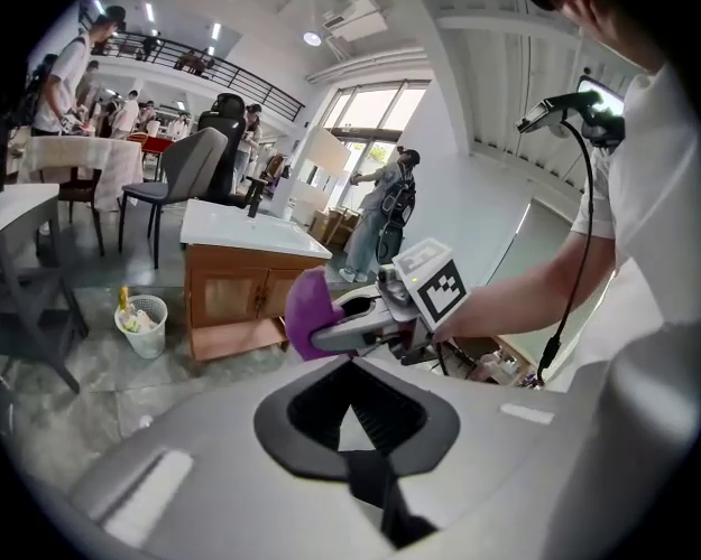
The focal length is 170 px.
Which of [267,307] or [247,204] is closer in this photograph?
[267,307]

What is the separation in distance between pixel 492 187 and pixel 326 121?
17.402 ft

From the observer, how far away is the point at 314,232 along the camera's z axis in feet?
9.952

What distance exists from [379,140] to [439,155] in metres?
1.775

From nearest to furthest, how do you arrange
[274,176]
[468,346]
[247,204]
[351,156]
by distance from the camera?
[247,204], [468,346], [351,156], [274,176]

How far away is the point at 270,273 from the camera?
68.1 centimetres

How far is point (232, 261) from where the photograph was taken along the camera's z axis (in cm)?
53.0

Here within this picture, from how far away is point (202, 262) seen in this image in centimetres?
44.8

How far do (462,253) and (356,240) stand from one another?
1.687m

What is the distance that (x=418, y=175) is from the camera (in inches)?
99.49

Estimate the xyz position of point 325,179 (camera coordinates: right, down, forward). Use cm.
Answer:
(-55.4, -226.6, 343.8)

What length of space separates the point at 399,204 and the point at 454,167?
172.5 cm

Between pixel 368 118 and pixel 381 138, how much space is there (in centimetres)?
98.9

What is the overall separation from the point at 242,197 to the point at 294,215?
230.6cm

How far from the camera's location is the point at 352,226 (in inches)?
120.76

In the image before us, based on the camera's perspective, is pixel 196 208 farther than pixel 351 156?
No

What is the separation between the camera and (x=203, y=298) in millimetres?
514

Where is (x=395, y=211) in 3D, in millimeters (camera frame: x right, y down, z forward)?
(453, -694, 1594)

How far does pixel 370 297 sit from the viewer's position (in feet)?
0.712

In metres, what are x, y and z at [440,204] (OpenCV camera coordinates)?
(1.449, -1.213, 2.395)

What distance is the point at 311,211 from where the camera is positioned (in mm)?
3626

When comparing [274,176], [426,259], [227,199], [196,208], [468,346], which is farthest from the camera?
[274,176]

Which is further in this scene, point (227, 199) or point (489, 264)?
point (489, 264)
